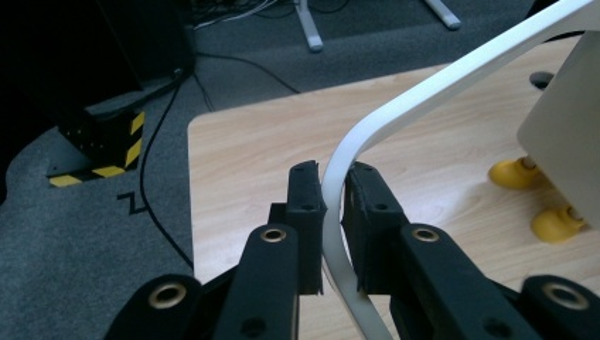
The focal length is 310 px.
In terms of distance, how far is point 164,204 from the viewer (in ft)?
3.590

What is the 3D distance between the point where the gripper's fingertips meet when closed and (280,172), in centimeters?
29.2

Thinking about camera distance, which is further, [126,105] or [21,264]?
[126,105]

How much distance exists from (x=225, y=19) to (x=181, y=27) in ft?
1.811

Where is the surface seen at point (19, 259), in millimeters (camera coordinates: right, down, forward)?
(-926, 292, 1003)

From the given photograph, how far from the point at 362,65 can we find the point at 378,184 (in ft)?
4.932

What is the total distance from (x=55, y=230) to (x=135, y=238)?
29.8 cm

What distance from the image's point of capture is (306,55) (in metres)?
1.541

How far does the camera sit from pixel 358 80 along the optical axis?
1.422 m

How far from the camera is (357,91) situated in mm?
478

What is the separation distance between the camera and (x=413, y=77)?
49.1cm

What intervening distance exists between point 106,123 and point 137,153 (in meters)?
0.223

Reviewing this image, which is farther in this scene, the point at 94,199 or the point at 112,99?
the point at 112,99

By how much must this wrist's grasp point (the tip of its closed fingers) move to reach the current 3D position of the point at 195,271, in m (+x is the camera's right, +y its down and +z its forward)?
(-0.125, 0.103, 0.224)

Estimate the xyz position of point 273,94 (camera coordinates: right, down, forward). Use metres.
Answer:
(-0.123, -0.349, 1.398)

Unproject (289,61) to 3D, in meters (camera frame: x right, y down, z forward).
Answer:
(-0.057, -0.543, 1.524)

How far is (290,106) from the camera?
1.537 ft

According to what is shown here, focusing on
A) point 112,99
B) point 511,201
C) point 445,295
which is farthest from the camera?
point 112,99

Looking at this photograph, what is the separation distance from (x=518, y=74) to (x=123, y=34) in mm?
1347

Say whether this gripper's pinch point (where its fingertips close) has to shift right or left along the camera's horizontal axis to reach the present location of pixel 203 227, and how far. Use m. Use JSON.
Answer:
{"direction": "left", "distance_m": 0.126}

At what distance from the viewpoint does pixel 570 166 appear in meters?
0.274

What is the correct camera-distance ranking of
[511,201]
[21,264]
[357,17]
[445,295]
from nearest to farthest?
[445,295]
[511,201]
[21,264]
[357,17]

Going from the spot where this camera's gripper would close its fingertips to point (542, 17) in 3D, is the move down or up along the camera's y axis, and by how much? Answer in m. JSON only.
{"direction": "up", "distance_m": 0.058}

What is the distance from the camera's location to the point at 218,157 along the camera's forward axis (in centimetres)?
42.2

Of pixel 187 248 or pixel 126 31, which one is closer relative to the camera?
pixel 187 248

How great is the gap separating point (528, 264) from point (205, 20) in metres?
1.922

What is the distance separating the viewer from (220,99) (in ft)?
4.584
